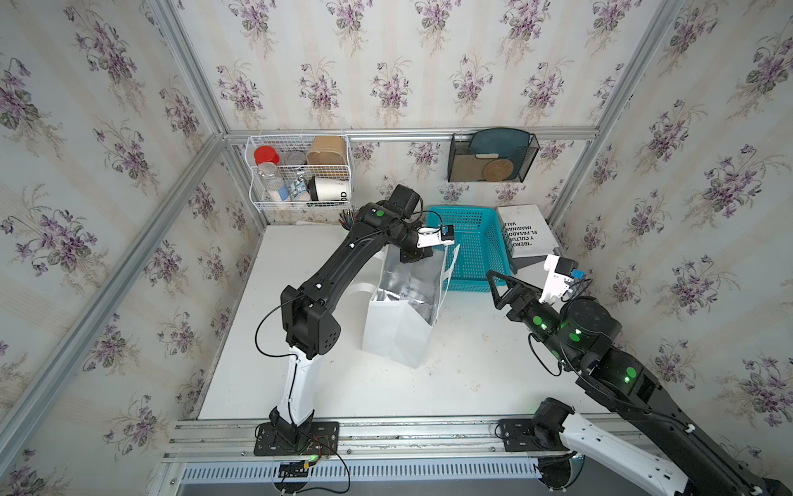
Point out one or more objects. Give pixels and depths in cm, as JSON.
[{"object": "red lid jar", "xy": [263, 153], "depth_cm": 94.0}, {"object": "clear plastic bottle", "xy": [271, 183], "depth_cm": 93.3}, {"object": "round cork coaster", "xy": [494, 170], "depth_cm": 99.3}, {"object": "teal plate in organizer", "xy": [502, 144], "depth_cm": 94.5}, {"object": "white book with text", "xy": [528, 233], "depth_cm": 108.7}]
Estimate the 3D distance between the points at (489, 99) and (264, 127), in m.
0.715
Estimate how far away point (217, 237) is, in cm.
96.6
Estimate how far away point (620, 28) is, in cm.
77.7
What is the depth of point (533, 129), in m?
0.974
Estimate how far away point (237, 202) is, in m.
1.080
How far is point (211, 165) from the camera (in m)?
0.874
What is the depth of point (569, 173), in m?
1.099
